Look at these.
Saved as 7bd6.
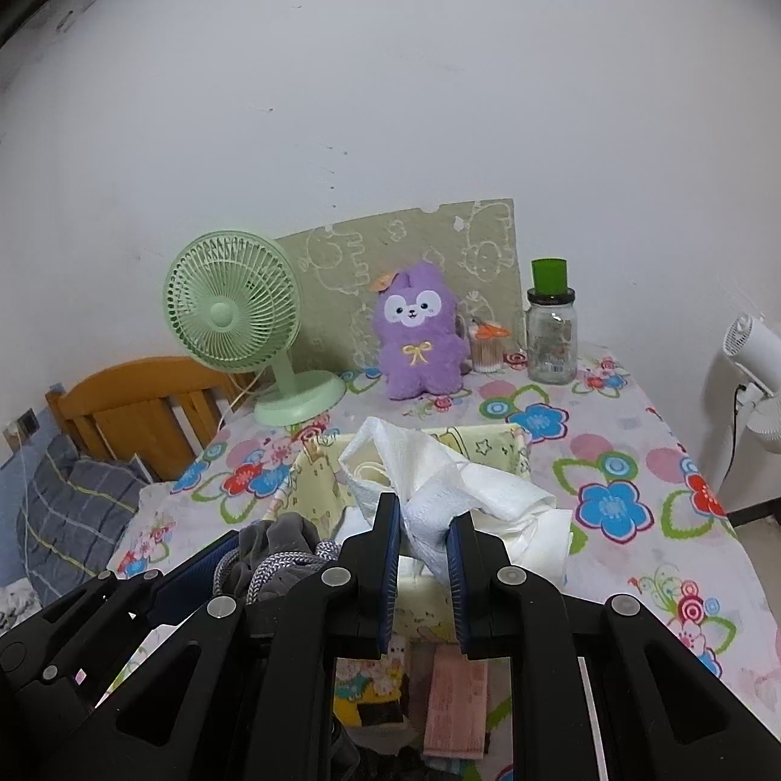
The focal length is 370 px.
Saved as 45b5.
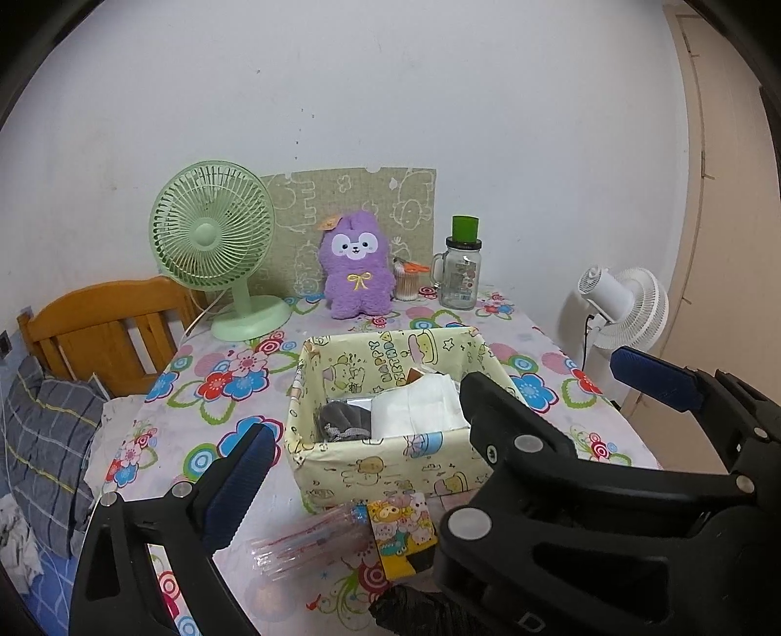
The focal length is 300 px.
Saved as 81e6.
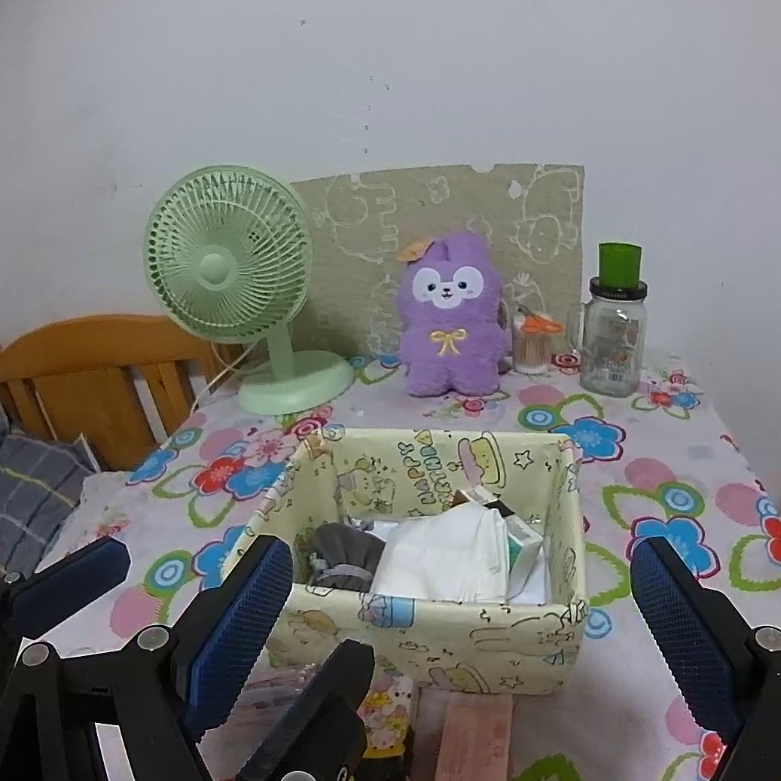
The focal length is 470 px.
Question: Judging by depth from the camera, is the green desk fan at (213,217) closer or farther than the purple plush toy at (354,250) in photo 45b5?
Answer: closer

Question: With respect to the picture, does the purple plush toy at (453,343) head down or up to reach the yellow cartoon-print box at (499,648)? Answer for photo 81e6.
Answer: down

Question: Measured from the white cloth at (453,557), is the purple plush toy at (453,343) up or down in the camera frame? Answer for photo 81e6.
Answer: up

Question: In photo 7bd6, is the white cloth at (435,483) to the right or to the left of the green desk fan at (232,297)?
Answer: right

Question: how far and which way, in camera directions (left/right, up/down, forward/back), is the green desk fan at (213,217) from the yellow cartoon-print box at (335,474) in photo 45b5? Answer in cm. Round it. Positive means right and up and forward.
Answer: (-22, 28, 14)

